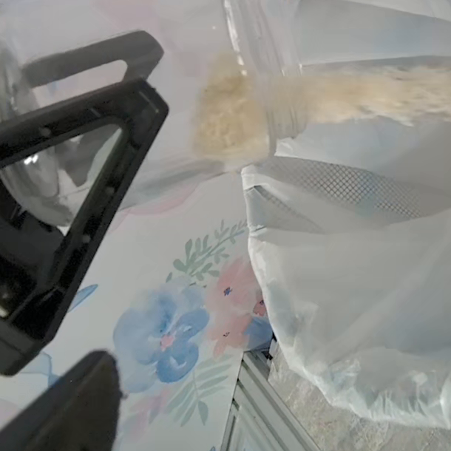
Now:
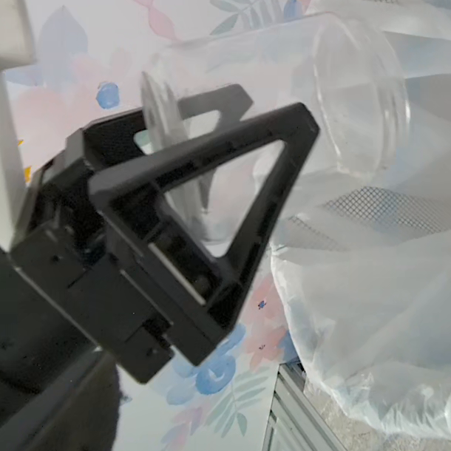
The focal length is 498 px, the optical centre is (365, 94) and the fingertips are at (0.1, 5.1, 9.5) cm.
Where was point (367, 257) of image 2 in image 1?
[349, 241]
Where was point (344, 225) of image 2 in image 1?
[324, 207]
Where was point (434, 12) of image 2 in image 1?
out of view
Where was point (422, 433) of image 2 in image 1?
[411, 421]
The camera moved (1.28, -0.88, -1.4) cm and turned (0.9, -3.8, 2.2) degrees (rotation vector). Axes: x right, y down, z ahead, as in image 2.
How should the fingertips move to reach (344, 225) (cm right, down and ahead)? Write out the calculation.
Same point in image 1: (324, 207)
Lens distortion: small
Without the rotation = (324, 207) rotated by (-0.9, 3.8, -2.2) degrees = (362, 216)
Parallax in x = 362 - 344 = 18 px
Pixels from centre = 362 - 365 = -3 px
Depth = (focal length × move right - pixels from centre × move ahead) / parallax = (498 × 1.28 - (-3) × (-1.4)) / 18 = (637.44 - 4.2) / 18 = 633.24 / 18 = 35.2 cm
Right of the camera ≈ -1.5 cm
Down from the camera ≈ 8.7 cm
From the fingertips = (right, down, depth) - fingertips = (-1.5, 8.7, 35.2) - (0.1, 5.1, 9.5) = (-1.6, 3.6, 25.7) cm
Between the fingers? no
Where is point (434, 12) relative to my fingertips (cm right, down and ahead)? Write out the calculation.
Same point in image 1: out of view, so can't triangulate
Depth by eye ≈ 33.0 cm
Right of the camera ≈ 4.5 cm
Down from the camera ≈ -5.1 cm
From the fingertips = (right, down, depth) - fingertips = (4.5, -5.1, 33.0) - (0.1, 5.1, 9.5) = (4.4, -10.2, 23.5) cm
Between the fingers? no
